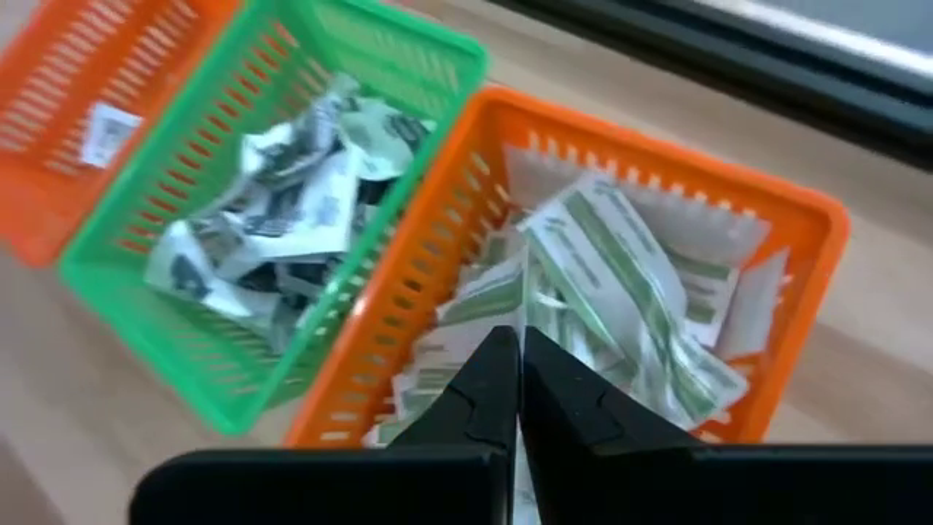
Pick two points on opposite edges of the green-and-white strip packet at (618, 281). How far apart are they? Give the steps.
Physical span ≈ 7.9 cm
Endpoints: (558, 195), (712, 415)
Span in pixels = √((712 - 558)² + (415 - 195)²) = 269 px
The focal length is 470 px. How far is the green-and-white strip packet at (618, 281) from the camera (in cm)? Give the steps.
Depth = focal length × physical span / span in pixels = 470 × 7.9 / 269 = 13.8 cm
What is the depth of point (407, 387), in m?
0.15
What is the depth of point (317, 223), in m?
0.17
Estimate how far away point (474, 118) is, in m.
0.15
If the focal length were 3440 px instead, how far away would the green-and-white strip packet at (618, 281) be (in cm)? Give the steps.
Depth = focal length × physical span / span in pixels = 3440 × 7.9 / 269 = 101.0 cm
